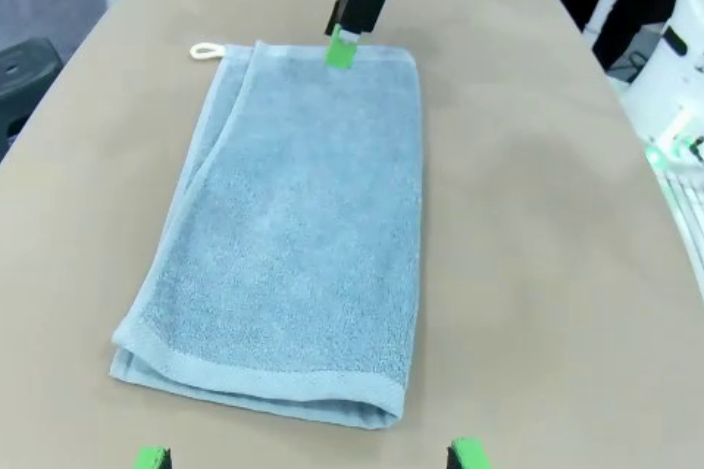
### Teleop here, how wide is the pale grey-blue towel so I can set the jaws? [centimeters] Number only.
17.4

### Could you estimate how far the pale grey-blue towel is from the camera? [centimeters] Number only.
35.4

